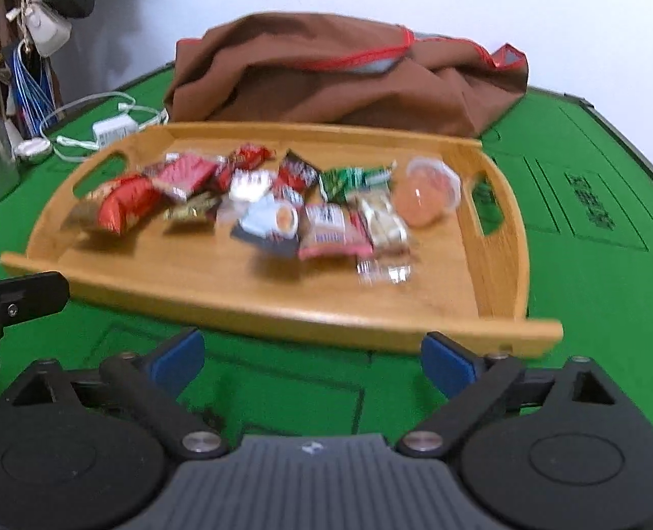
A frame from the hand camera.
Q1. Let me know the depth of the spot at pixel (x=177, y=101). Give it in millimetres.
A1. About 390mm

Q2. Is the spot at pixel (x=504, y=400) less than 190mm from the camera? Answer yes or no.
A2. Yes

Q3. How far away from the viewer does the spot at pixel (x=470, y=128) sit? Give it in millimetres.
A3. About 361mm

